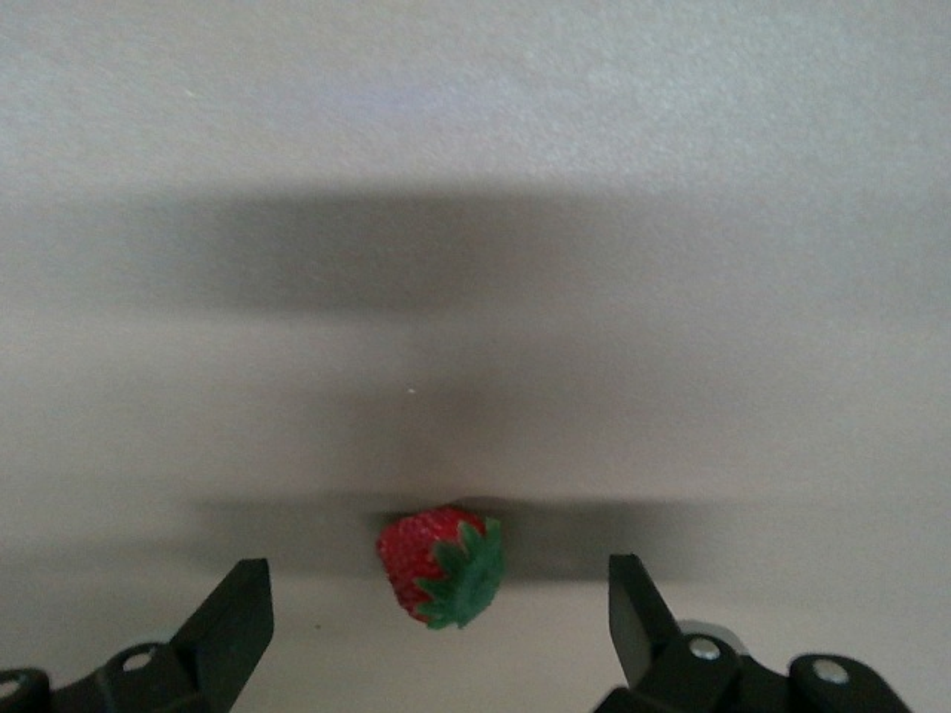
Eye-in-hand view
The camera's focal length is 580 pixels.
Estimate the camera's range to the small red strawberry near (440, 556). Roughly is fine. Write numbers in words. fifteen centimetres
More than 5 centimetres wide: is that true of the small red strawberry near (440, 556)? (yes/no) no
